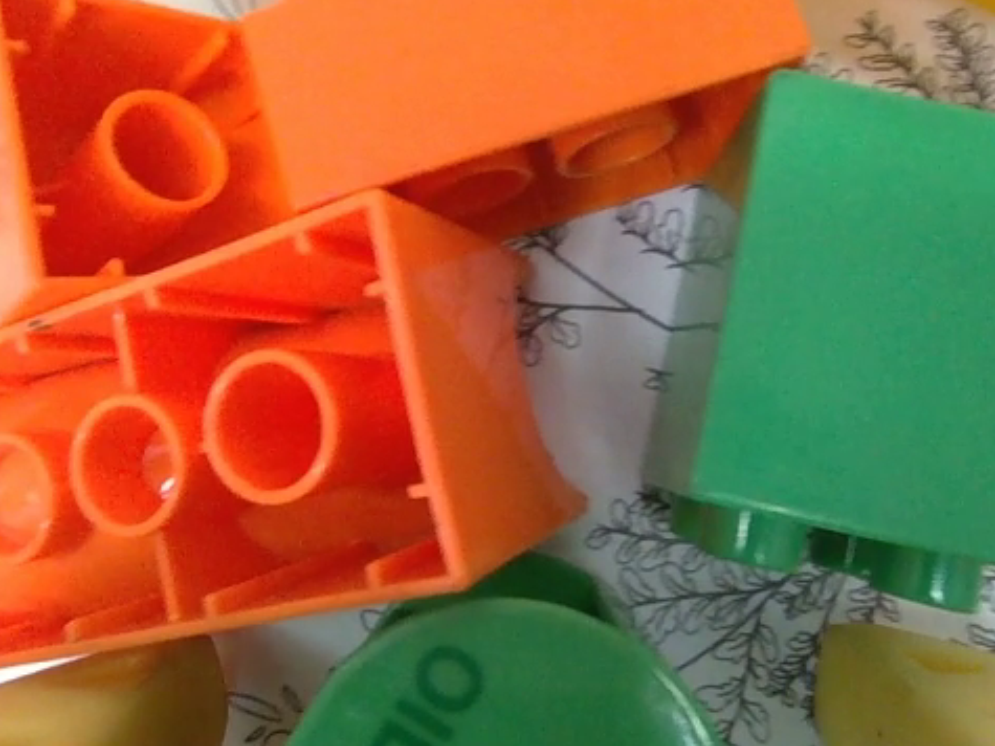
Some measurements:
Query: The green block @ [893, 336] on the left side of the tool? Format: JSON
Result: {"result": false}
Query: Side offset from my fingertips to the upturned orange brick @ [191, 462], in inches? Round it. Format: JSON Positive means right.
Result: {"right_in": -1}
